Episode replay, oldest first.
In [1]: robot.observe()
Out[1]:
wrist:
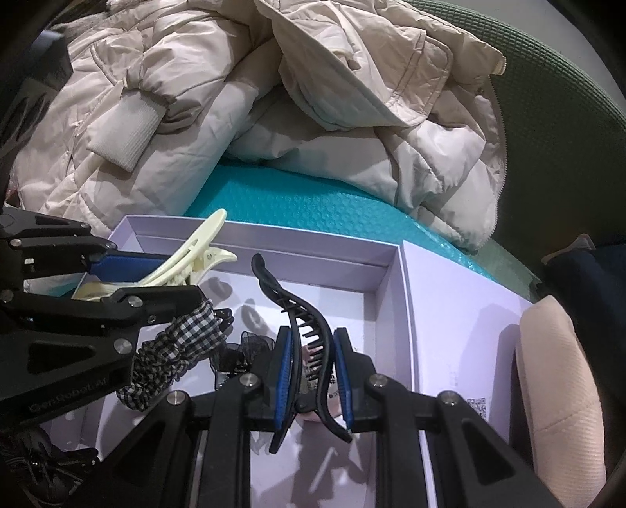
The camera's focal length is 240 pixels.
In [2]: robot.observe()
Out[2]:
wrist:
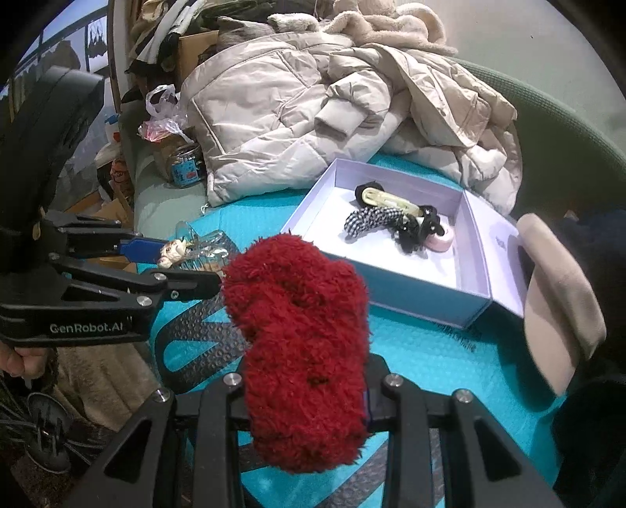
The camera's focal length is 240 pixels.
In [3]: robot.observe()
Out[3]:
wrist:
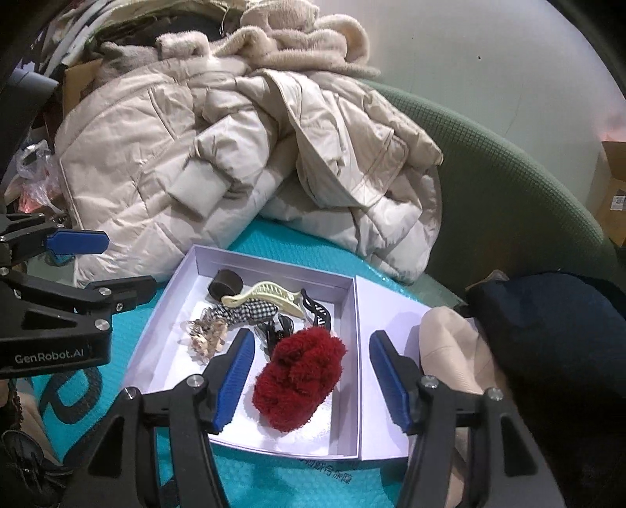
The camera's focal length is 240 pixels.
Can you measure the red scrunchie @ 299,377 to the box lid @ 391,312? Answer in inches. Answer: 6.4 inches
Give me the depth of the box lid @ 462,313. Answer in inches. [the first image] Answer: 5.2 inches
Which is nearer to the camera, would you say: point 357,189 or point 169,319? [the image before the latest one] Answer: Point 169,319
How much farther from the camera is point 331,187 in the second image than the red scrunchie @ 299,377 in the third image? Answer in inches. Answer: 7.9 inches
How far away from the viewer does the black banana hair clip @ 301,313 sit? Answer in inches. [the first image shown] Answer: 4.9 inches
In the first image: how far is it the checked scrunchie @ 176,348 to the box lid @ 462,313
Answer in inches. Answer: 7.1 inches
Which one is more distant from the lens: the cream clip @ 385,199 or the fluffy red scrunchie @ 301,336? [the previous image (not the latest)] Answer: The cream clip
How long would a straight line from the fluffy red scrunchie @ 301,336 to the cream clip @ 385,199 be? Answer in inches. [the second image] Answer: 11.6 inches
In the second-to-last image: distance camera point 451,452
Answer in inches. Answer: 2.0 inches
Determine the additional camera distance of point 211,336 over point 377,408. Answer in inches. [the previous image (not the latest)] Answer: 6.0 inches
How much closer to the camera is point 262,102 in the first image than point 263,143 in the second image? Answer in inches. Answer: 6.9 inches
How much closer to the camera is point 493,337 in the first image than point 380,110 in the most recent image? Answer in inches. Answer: 9.0 inches
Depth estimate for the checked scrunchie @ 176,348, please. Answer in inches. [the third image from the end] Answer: 4.9 inches
